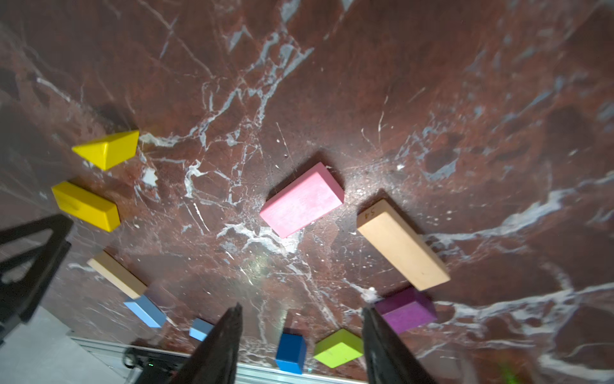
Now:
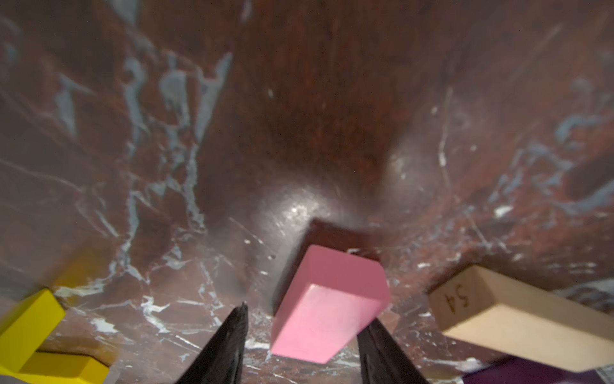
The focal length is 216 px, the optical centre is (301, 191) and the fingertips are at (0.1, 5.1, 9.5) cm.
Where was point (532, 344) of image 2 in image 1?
[397, 252]
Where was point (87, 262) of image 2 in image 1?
[179, 121]
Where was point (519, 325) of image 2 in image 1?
[392, 232]
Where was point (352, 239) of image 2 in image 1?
[330, 159]
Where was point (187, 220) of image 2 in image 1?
[254, 116]
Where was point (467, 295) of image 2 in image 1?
[374, 211]
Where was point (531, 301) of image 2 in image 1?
[402, 223]
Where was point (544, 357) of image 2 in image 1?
[403, 267]
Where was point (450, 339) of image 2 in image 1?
[362, 260]
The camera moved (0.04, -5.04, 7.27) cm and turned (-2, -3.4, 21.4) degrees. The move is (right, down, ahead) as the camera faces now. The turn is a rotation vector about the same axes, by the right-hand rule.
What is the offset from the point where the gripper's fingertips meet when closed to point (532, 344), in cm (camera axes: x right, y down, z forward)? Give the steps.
Same point in image 1: (397, 252)
Lens distortion: small
Without the rotation = (397, 252) rotated by (2, 3.4, -21.4) degrees = (427, 203)
Shift in y = 203 − 344 = -141 px
Pixels from centre = 203 − 191 = 12 px
Depth = (focal length × move down − pixels from centre × move ahead) / shift = (216 × (-5.04) − 12 × 7.27) / (-141) = (-1088.64 − 87.24) / (-141) = -1175.88 / (-141) = 8.3 cm
Right of the camera ≈ 8.9 cm
Down from the camera ≈ 5.5 cm
From the fingertips = (right, down, depth) − fingertips = (8.9, 5.5, 8.3) − (0.1, 5.1, 9.5) = (8.8, 0.4, -1.2) cm
Between the fingers? no
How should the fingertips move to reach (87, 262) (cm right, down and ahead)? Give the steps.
Same point in image 1: (179, 121)
Lens distortion: small, but non-square pixels can throw off triangulation
Depth by eye ≈ 9.7 cm
Right of the camera ≈ -9.6 cm
Down from the camera ≈ 3.0 cm
From the fingertips = (right, down, depth) − fingertips = (-9.6, 3.0, 9.7) − (0.1, 5.1, 9.5) = (-9.7, -2.1, 0.2) cm
Between the fingers? no
